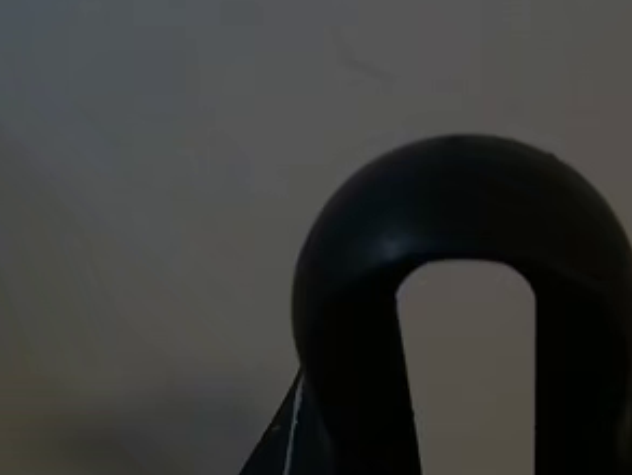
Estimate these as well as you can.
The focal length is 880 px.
<question>At what distance from the camera does the spot at x=311, y=37 appear? Use centimetres.</question>
<answer>The depth is 23.6cm.</answer>
<question>Out of the spot at x=387, y=98 and the spot at x=458, y=242, which is closer in?</question>
<answer>The spot at x=458, y=242 is nearer.</answer>
<question>Which is further into the scene, the spot at x=322, y=299 or the spot at x=190, y=184?</question>
<answer>The spot at x=190, y=184 sits farther back.</answer>
